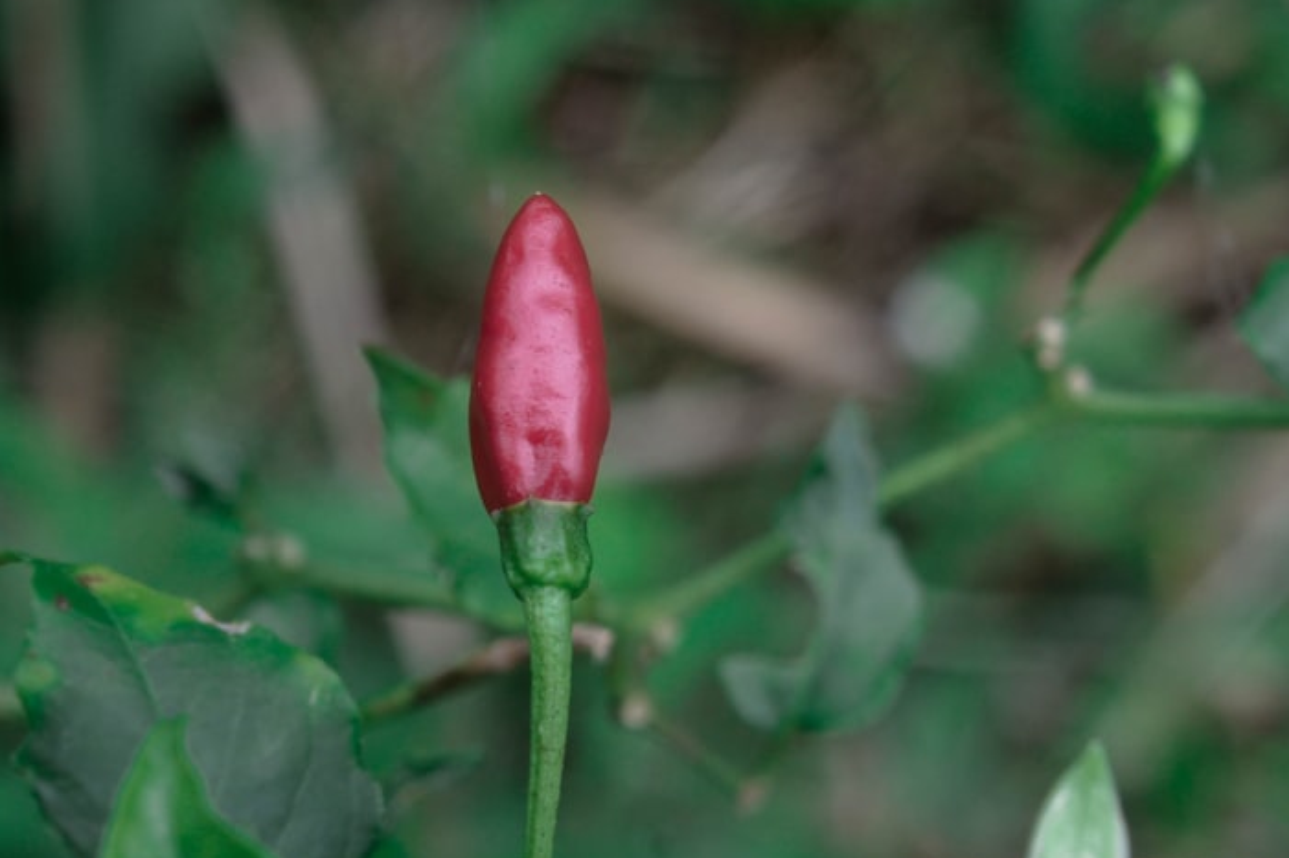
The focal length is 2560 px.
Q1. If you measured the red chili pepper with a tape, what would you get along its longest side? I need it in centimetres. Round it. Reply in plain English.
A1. around 2 centimetres

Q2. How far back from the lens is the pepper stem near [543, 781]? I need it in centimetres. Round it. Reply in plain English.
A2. Estimated at 14 centimetres.

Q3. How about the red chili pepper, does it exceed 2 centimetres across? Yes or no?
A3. no

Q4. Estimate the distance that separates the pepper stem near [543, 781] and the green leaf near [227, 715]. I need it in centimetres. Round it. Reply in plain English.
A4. Close to 2 centimetres.

